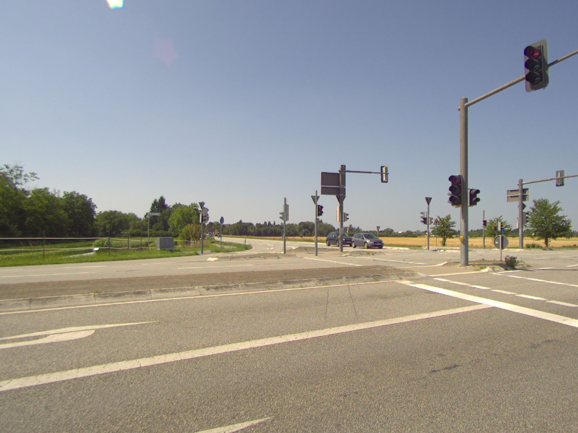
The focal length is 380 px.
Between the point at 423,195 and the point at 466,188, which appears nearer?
the point at 466,188

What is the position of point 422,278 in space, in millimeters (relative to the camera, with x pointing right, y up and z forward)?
(3740, -1664, 10709)

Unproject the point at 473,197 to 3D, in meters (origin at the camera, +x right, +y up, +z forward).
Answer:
(6.92, 0.70, 14.43)

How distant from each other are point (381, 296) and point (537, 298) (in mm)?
3173

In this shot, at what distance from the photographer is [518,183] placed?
3707cm

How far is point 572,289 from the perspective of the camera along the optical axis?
906 centimetres

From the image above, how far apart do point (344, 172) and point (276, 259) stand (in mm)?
14302

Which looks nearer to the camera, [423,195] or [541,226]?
[423,195]

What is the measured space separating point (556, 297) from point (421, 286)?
8.76 ft

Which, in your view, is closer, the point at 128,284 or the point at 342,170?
the point at 128,284

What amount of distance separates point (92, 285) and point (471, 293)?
25.8ft

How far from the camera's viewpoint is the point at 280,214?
26743 mm

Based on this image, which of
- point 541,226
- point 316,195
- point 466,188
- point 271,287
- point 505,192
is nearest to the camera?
point 271,287

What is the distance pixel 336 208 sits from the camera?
29.7 metres

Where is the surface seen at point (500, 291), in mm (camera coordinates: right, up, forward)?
(4773, -1629, 8656)

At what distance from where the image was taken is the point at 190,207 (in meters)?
74.8

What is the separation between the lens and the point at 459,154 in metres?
14.8

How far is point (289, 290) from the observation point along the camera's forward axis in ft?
27.3

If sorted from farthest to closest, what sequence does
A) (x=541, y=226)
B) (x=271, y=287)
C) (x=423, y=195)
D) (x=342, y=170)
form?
(x=541, y=226)
(x=423, y=195)
(x=342, y=170)
(x=271, y=287)

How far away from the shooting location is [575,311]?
21.9 ft

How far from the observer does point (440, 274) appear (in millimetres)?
11527

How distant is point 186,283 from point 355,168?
23993 millimetres

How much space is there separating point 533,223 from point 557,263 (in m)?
53.6
